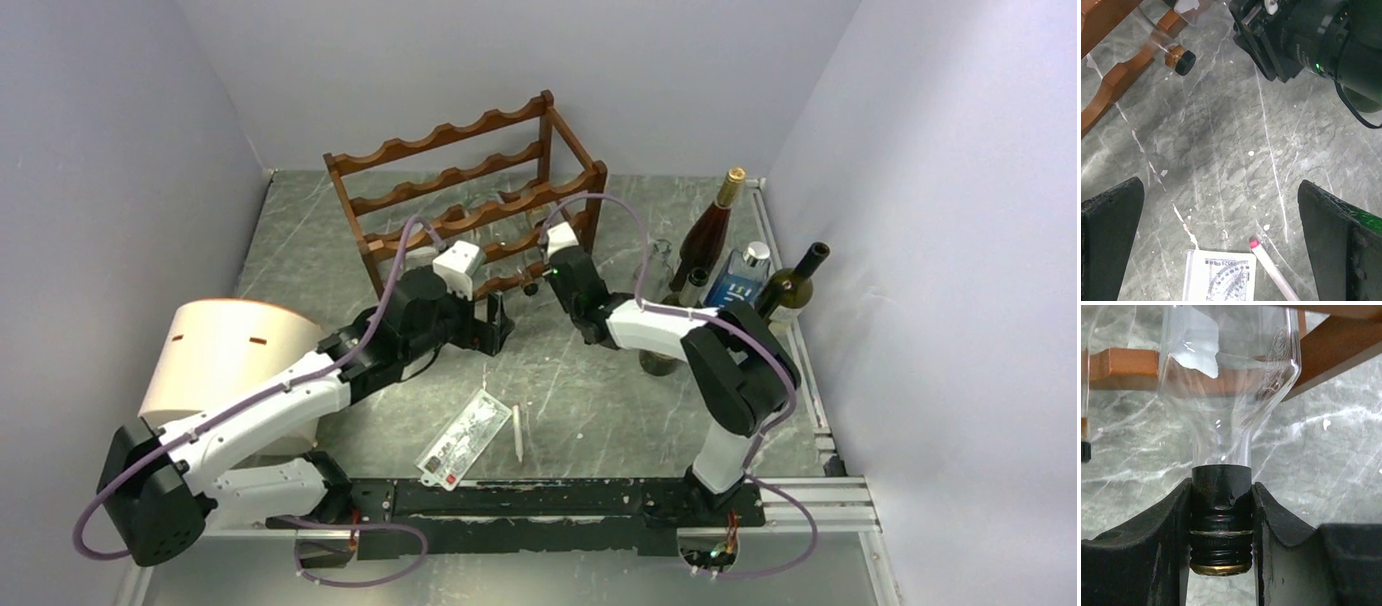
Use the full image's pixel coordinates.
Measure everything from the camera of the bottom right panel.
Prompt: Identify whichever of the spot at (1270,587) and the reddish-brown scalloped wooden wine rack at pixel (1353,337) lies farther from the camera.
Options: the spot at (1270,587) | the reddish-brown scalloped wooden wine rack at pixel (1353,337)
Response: the reddish-brown scalloped wooden wine rack at pixel (1353,337)

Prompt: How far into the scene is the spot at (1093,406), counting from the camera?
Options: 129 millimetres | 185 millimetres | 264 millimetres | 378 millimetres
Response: 185 millimetres

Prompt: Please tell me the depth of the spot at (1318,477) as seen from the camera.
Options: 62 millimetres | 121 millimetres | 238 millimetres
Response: 238 millimetres

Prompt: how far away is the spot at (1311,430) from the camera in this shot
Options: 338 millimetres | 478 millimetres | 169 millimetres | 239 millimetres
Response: 239 millimetres

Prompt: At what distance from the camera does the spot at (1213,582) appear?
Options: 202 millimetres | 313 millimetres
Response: 202 millimetres

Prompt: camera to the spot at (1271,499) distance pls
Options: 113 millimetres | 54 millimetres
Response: 113 millimetres

